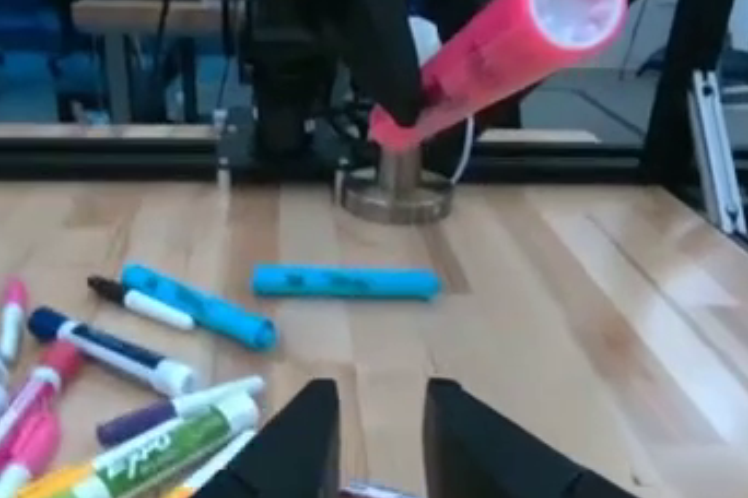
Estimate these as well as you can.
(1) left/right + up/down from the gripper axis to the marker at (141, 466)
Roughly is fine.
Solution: left: 0.09 m; down: 0.12 m
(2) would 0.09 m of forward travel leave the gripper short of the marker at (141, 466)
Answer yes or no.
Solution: yes
